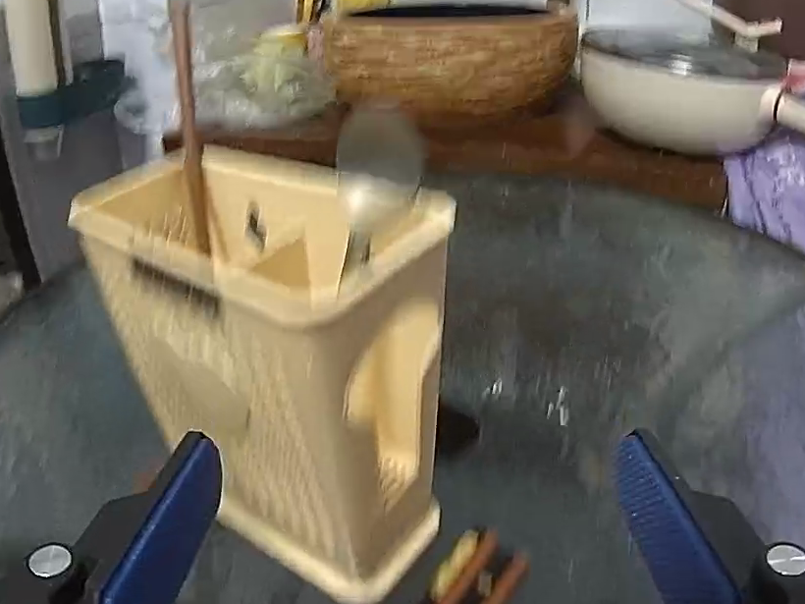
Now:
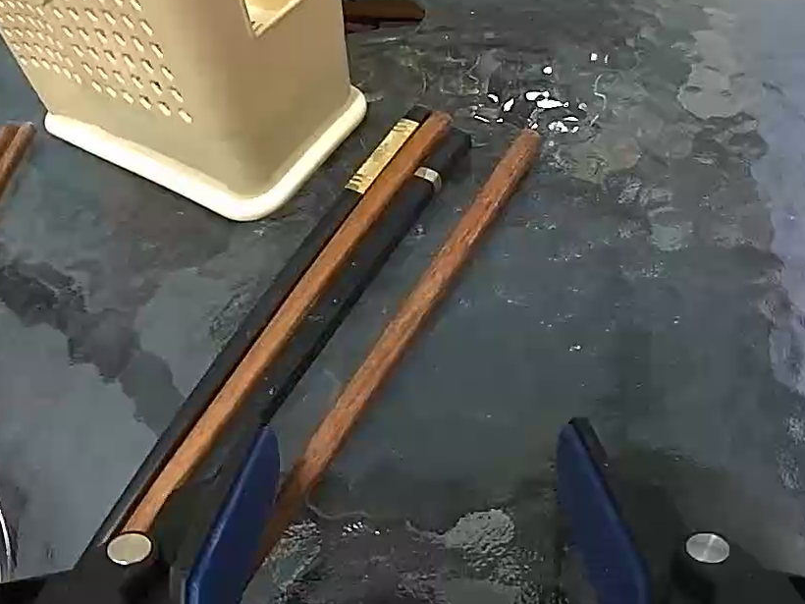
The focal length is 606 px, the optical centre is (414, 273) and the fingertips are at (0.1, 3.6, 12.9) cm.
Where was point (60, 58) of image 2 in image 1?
[230, 470]
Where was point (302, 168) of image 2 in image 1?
[396, 566]
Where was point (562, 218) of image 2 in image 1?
[574, 571]
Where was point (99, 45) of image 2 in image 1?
[269, 482]
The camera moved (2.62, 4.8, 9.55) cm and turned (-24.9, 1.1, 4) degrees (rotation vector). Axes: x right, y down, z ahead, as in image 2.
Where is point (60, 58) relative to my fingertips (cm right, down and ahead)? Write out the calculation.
Match in image 1: (230, 470)
Lens distortion: too large to triangulate
Depth ≈ 16.5 cm
Right of the camera ≈ -11.6 cm
Down from the camera ≈ -7.1 cm
From the fingertips = (right, down, depth) − fingertips = (-11.6, -7.1, 16.5) − (0.1, 3.6, 12.9) = (-11.7, -10.7, 3.6) cm
Between the fingers? no
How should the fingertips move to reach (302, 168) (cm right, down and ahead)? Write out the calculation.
Match in image 1: (396, 566)
Lens distortion: too large to triangulate
Depth ≈ 17.9 cm
Right of the camera = (x − centre x) × depth / focal length = (302 − 414) × 17.9 / 606 = -3.3 cm
Down from the camera = (y − centre y) × depth / focal length = (168 − 273) × 17.9 / 606 = -3.1 cm
From the fingertips = (right, down, depth) − fingertips = (-3.3, -3.1, 17.9) − (0.1, 3.6, 12.9) = (-3.4, -6.7, 5.0) cm
Between the fingers? no
